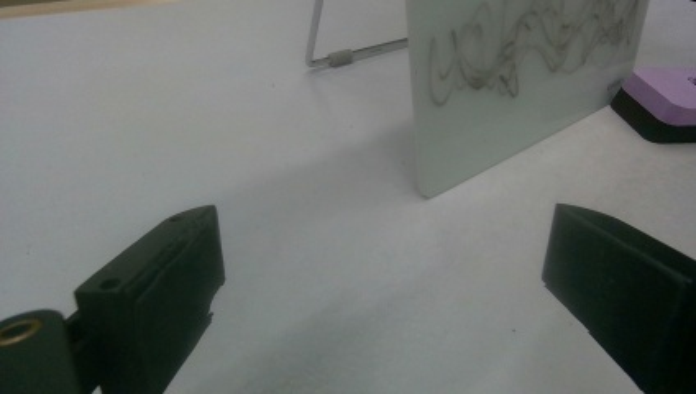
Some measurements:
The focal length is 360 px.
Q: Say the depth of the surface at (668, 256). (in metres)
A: Approximately 0.063 metres.
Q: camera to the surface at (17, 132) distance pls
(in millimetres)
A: Approximately 201 millimetres.
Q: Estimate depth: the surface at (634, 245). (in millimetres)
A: Approximately 67 millimetres.
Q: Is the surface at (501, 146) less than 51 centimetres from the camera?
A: Yes.
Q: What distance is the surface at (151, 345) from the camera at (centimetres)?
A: Approximately 6.3 centimetres.
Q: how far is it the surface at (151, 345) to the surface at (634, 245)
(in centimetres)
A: Approximately 9.1 centimetres.
